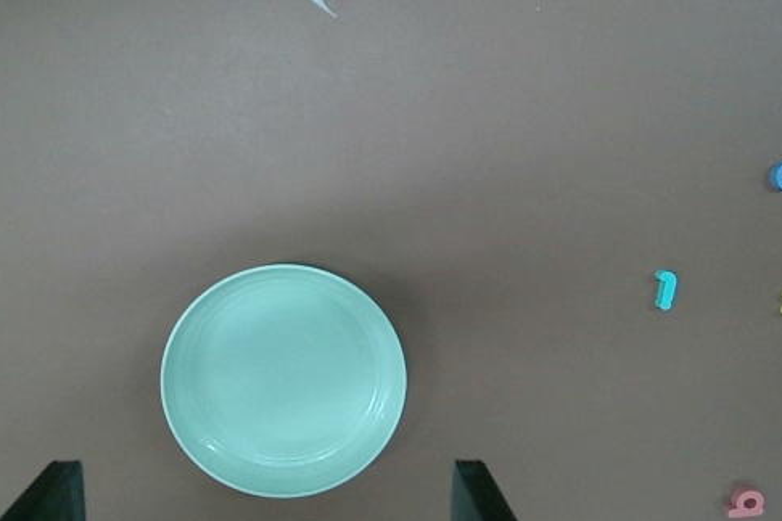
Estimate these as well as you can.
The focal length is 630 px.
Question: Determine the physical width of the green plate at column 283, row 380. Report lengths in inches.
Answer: ~7.8 inches

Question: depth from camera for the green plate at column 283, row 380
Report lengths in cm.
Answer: ~52.5 centimetres

